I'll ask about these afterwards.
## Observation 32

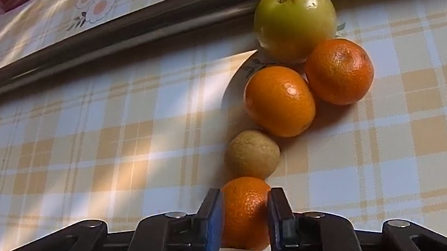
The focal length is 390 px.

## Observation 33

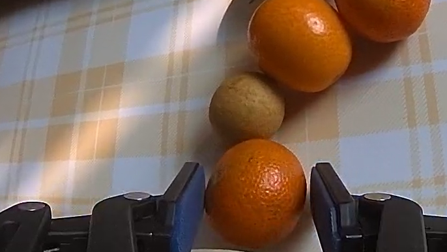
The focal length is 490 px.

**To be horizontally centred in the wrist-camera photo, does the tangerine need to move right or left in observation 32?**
left

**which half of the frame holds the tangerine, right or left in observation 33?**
right

